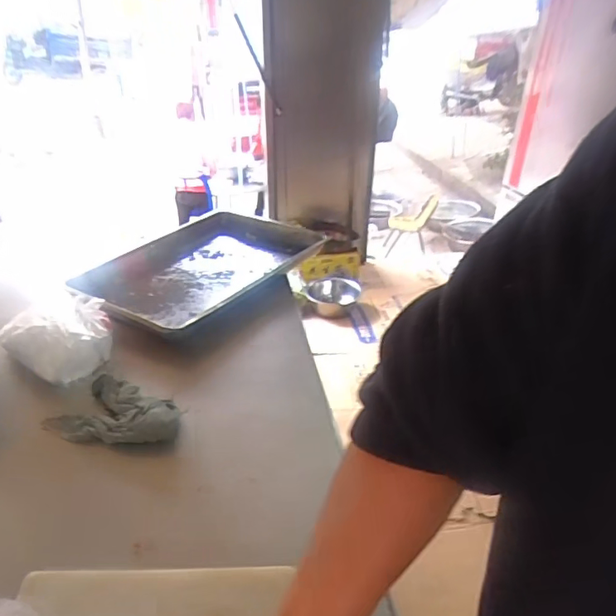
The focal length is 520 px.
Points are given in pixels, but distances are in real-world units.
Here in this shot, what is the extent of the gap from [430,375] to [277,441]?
0.48 m

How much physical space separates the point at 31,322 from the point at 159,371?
0.885 feet

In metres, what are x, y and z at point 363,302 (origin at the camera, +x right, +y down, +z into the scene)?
(0.293, -0.022, 2.837)

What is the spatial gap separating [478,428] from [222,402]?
599 millimetres

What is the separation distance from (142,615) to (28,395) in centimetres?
54.3

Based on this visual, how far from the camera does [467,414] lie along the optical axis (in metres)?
0.33

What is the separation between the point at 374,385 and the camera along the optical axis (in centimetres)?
38.3

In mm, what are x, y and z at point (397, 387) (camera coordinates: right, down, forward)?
(62, 56, 364)

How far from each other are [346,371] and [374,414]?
1.90m

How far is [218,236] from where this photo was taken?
1462mm

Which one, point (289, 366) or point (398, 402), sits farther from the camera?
point (289, 366)

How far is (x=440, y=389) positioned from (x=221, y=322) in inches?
30.41

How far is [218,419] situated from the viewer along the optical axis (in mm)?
818

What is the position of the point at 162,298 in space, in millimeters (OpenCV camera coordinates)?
(-350, -20, 1223)

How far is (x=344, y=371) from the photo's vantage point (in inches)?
89.12

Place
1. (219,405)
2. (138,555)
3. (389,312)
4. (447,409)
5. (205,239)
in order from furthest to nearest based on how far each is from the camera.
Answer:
(389,312) > (205,239) > (219,405) > (138,555) > (447,409)

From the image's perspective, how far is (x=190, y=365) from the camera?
103.8 centimetres

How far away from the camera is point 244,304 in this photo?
1114 mm

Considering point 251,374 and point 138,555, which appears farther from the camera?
point 251,374

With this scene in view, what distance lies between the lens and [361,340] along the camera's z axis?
2572 millimetres

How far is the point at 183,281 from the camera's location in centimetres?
128.8

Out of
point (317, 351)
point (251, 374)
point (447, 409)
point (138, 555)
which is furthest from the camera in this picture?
point (317, 351)

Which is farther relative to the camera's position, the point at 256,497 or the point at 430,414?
the point at 256,497
